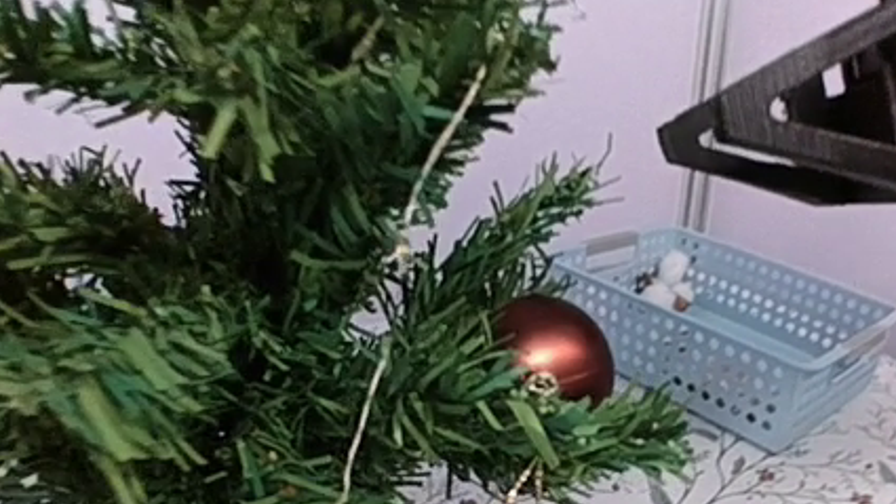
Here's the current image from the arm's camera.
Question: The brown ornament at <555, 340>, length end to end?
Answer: 0.037 meters

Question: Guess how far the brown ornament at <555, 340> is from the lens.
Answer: 0.201 meters

